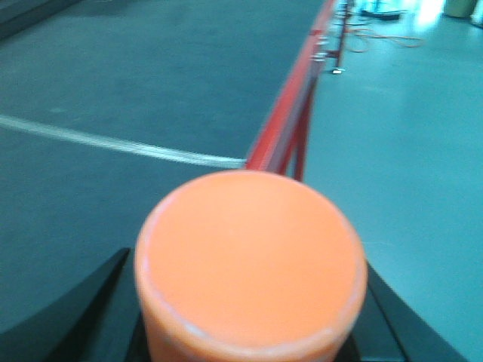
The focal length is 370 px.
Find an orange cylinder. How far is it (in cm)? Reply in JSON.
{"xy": [249, 250], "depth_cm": 8.0}
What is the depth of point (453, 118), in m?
2.35
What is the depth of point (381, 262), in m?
1.57
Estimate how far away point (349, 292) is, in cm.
7.3
